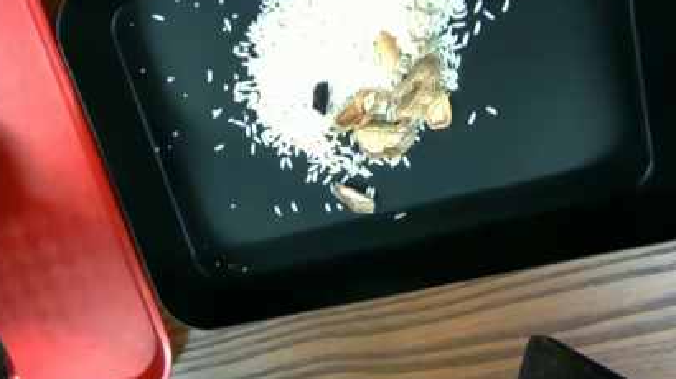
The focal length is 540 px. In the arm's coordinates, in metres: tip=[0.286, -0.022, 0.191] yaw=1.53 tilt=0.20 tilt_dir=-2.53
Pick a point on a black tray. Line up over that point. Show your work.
Black tray: at (584, 175)
Where the gripper would land: (310, 132)
Offset right in the picture ≈ 0.140 m
Offset up in the picture ≈ -0.017 m
Picture right, in the arm's axes = (cos(yaw), sin(yaw)) = (cos(1.53), sin(1.53)) = (0.041, 0.999)
Picture up, in the arm's axes = (-sin(yaw), cos(yaw)) = (-0.999, 0.041)
Move = offset right · picture right + offset up · picture up = 0.140 · (0.041, 0.999) + (-0.017) · (-0.999, 0.041) = (0.023, 0.139) m
Target = tip + move = (0.286, -0.022) + (0.023, 0.139) = (0.309, 0.117) m
Distance to move = √(0.023² + 0.139²) = 0.141 m
Lined up before the move (within 0.02 m)? 0.141 ≥ 0.02, so no
